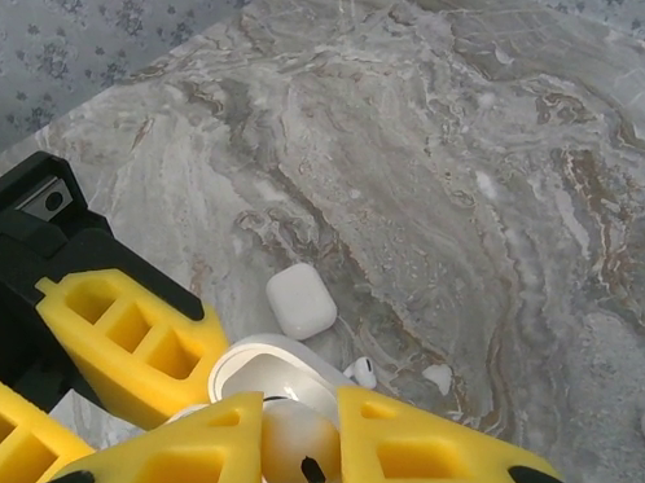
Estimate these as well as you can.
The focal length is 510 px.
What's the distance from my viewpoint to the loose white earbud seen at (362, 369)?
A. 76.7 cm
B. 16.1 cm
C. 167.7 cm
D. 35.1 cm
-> D
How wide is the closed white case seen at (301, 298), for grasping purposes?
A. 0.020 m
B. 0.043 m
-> B
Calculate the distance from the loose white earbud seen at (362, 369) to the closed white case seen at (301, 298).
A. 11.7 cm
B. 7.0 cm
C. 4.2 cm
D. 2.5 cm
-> B
